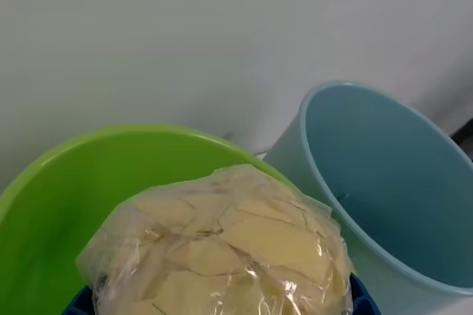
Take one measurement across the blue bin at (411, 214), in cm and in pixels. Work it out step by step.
True span ~ 14.8 cm
Edge pixels: (315, 89), (467, 295)
Span in pixels = sqrt((467 - 315)**2 + (295 - 89)**2) = 256 px
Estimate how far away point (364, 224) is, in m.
0.41
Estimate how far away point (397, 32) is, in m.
0.53
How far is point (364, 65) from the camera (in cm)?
55.2
